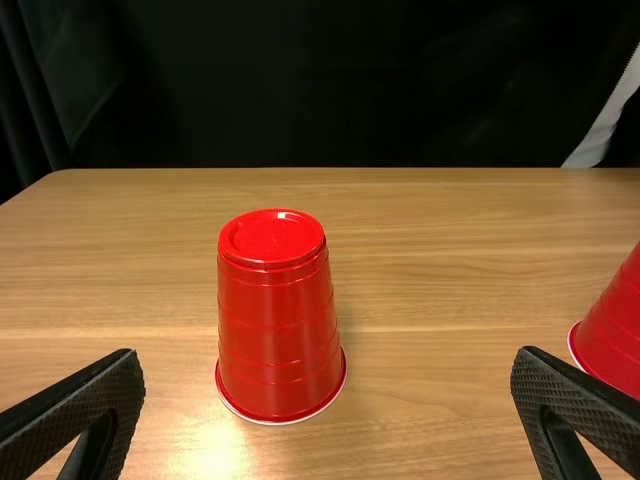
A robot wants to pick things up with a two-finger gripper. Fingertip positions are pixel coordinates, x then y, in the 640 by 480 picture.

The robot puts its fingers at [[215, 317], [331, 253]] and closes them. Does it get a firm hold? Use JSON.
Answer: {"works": true}

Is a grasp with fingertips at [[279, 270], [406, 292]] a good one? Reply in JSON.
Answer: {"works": false, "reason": "finger_hits_object"}

